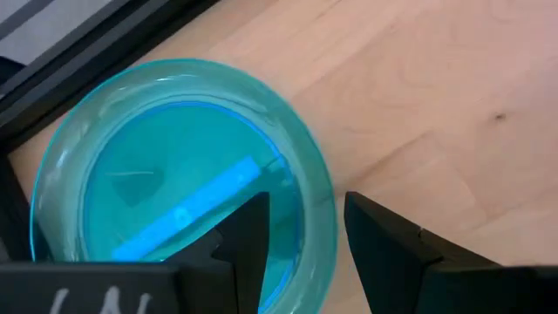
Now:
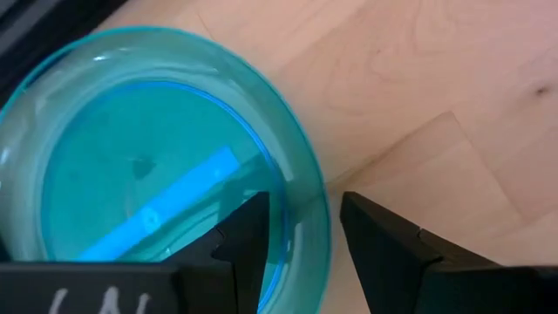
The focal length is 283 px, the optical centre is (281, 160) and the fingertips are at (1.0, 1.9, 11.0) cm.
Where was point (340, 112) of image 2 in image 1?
[345, 130]
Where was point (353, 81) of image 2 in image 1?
[355, 106]
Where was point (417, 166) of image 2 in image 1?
[406, 174]
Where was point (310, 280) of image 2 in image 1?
[316, 275]
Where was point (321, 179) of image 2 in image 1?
[330, 184]
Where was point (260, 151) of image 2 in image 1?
[278, 160]
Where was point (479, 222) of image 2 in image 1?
[453, 219]
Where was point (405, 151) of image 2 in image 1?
[397, 162]
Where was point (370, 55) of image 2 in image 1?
[367, 86]
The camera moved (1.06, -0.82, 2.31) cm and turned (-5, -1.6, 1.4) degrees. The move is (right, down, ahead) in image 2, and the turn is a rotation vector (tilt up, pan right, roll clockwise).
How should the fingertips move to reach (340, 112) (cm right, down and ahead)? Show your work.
In image 1: (345, 130)
Lens distortion: small
Corrected for the turn = (345, 130) rotated by (5, 1.6, -1.4) degrees = (353, 103)
Shift in x = 353 - 340 = 13 px
Pixels from centre = 353 - 281 = 72 px
Depth = (focal length × move right - pixels from centre × move ahead) / shift = (283 × 1.06 - 72 × 2.31) / 13 = (299.98 - 166.32) / 13 = 133.66 / 13 = 10.3 cm
Right of the camera = (x - centre x) × depth / focal length = (340 - 281) × 10.3 / 283 = 2.1 cm
Down from the camera = (y - centre y) × depth / focal length = (112 - 160) × 10.3 / 283 = -1.7 cm
Offset = (right, down, depth) - fingertips = (2.1, -1.7, 10.3) - (1.0, 1.9, 11.0) = (1.1, -3.6, -0.7) cm
Would the fingertips close on that exact spot? no
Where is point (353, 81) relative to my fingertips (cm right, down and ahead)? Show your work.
In image 1: (355, 106)
Lens distortion: small
Corrected for the turn = (355, 106) rotated by (5, 1.6, -1.4) degrees = (363, 77)
Shift in x = 363 - 353 = 10 px
Pixels from centre = 363 - 281 = 82 px
Depth = (focal length × move right - pixels from centre × move ahead) / shift = (283 × 1.06 - 82 × 2.31) / 10 = (299.98 - 189.42) / 10 = 110.56 / 10 = 11.1 cm
Right of the camera = (x - centre x) × depth / focal length = (353 - 281) × 11.1 / 283 = 2.8 cm
Down from the camera = (y - centre y) × depth / focal length = (81 - 160) × 11.1 / 283 = -3.1 cm
Offset = (right, down, depth) - fingertips = (2.8, -3.1, 11.1) - (1.0, 1.9, 11.0) = (1.8, -5.0, 0.1) cm
Would the fingertips close on that exact spot? no
